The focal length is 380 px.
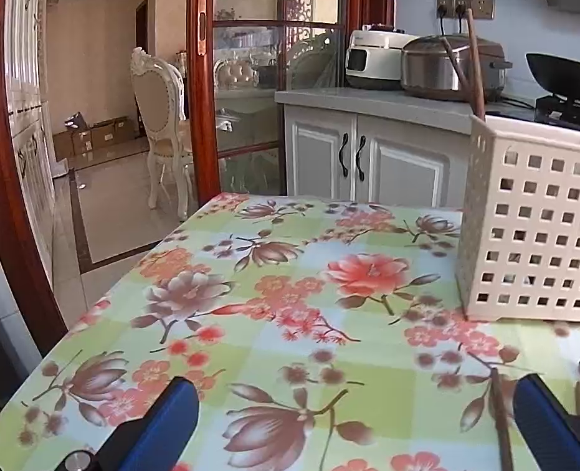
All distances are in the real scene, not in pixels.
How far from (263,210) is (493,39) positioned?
1.166 m

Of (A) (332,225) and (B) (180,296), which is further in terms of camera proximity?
(A) (332,225)

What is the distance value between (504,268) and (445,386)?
0.316 ft

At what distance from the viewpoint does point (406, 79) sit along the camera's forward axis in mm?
1064

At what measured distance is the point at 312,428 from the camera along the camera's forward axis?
7.77 inches

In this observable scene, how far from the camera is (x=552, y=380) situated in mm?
201

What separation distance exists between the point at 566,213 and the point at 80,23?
596.0 cm

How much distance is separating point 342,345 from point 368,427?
0.240 feet

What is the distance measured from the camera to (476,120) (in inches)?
9.83

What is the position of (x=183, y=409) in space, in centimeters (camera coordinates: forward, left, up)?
(9.8, 3.2, -4.8)

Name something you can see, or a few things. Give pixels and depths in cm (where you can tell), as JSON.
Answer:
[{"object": "rice cooker", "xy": [427, 73], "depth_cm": 99.1}, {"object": "cream perforated utensil caddy", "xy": [545, 237], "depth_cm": 22.5}, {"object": "red-framed glass door", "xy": [209, 19]}]

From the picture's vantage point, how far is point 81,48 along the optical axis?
14.533 feet

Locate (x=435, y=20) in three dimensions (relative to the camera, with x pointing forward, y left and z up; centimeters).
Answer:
(128.5, -53.5, 87.5)

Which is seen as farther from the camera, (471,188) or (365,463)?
(471,188)

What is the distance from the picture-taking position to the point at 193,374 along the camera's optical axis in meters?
0.244

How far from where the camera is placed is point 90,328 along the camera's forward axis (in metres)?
0.294

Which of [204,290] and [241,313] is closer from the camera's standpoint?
[241,313]

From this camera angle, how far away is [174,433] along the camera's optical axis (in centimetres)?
9.1
